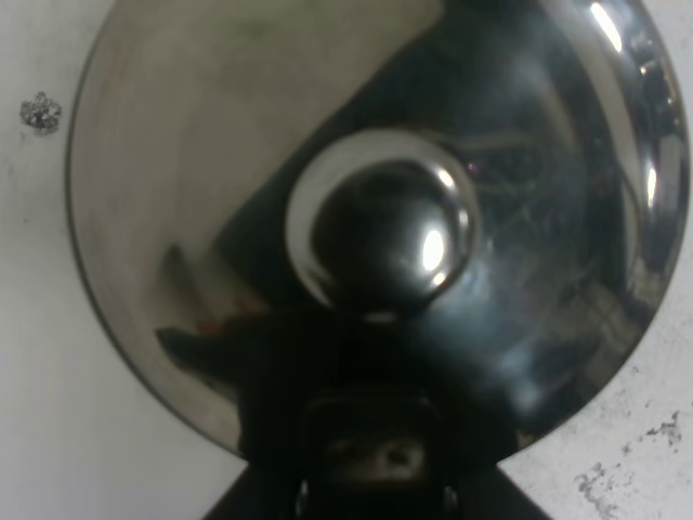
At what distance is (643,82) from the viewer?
0.538 feet

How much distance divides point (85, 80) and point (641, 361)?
163 mm

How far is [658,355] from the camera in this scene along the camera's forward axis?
17.1 cm

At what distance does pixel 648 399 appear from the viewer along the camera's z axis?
17.2 cm

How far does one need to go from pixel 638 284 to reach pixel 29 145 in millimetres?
164

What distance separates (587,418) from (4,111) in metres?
0.17

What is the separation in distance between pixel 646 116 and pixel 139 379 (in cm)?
14.7

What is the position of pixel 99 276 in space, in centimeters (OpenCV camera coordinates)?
(-6.6, 0.3, 17.3)

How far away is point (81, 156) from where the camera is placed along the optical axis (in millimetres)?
175

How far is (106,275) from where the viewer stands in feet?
0.56

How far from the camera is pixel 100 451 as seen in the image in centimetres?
18.3

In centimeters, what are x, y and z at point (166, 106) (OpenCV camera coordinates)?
(-4.7, -4.0, 16.7)

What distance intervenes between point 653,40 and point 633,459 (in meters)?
0.11

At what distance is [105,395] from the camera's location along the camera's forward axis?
18.2 centimetres

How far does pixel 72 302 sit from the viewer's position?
7.11 inches

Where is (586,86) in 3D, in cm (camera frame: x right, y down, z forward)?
(5.7, -4.3, 16.0)

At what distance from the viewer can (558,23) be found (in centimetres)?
16.0
